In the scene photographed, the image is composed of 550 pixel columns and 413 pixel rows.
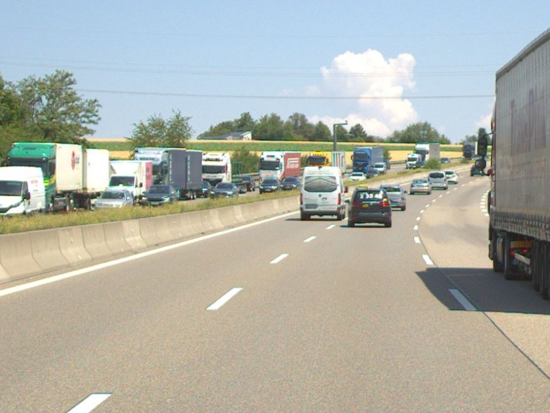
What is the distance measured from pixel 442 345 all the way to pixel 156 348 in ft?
9.98

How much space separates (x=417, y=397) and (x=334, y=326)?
8328 millimetres

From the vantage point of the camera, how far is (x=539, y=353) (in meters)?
20.1

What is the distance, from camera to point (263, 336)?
73.3 ft

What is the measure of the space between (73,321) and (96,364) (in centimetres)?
600

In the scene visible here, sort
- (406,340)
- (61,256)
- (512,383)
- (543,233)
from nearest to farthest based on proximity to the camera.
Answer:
(512,383)
(406,340)
(543,233)
(61,256)

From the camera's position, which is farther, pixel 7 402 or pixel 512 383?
pixel 512 383

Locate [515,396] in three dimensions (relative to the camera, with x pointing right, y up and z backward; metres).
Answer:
(1.89, -1.49, -15.80)

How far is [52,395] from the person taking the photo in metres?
15.7

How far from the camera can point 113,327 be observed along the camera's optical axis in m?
23.4

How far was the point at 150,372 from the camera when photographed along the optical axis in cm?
1779

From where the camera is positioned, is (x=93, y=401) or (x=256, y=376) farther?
(x=256, y=376)

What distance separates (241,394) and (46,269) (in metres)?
22.0

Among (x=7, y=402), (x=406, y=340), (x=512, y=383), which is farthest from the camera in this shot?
(x=406, y=340)

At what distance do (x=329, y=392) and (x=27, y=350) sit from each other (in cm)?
498

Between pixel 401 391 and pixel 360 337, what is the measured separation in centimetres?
616

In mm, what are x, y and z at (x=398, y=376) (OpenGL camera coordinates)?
(1072, -1458, -17425)

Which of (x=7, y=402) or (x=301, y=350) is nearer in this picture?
(x=7, y=402)

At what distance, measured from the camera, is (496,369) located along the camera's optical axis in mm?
18250

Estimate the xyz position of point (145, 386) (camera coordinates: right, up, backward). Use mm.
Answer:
(-1054, -1457, -16444)

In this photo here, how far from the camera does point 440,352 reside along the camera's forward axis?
2024 centimetres

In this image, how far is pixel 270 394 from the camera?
51.9 ft

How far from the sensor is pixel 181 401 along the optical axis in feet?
50.5
